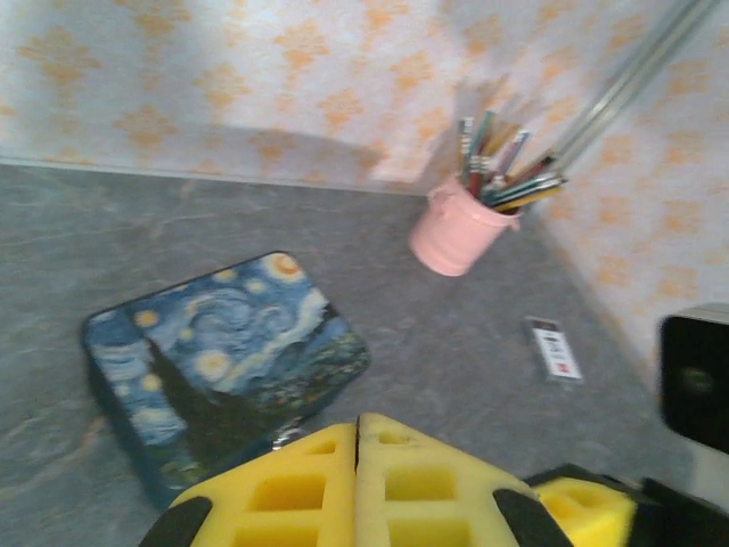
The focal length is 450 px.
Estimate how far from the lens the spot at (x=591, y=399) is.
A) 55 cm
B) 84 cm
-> A) 55 cm
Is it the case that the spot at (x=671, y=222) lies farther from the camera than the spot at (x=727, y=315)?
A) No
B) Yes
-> B) Yes
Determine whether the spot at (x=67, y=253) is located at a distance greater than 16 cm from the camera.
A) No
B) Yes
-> B) Yes
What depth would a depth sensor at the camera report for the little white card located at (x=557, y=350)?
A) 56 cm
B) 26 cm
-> A) 56 cm
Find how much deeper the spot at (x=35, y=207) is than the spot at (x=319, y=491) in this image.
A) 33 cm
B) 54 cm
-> A) 33 cm
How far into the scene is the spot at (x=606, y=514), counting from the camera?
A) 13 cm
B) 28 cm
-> A) 13 cm
